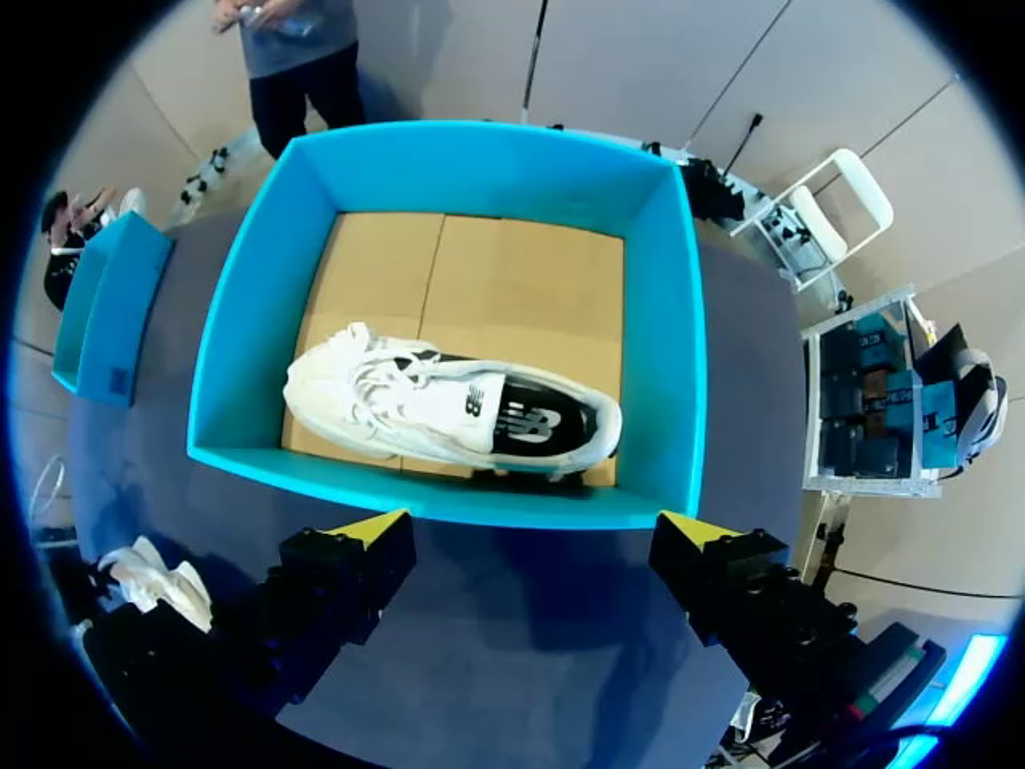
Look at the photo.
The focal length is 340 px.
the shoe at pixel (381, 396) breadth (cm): 7.0
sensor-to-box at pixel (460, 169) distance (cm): 26.7
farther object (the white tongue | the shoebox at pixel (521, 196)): shoebox
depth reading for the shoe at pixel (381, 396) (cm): 22.5
